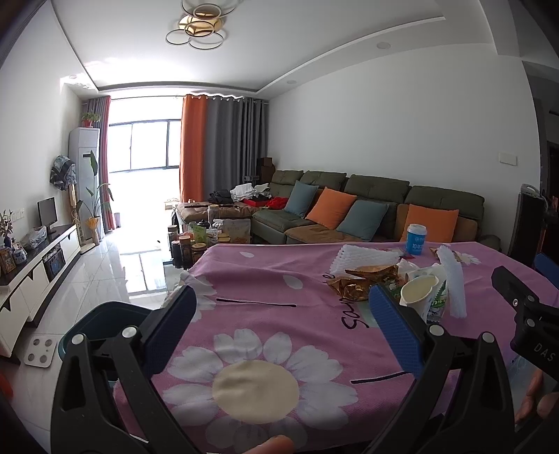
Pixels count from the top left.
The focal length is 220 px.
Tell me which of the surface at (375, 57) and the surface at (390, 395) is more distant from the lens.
the surface at (375, 57)
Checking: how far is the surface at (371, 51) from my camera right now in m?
roughly 1.62 meters
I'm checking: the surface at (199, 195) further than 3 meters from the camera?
yes
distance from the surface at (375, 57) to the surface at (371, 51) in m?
roughly 0.14 meters
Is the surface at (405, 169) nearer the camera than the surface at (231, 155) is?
yes
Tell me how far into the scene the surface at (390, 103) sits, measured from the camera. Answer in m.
roughly 1.76 meters
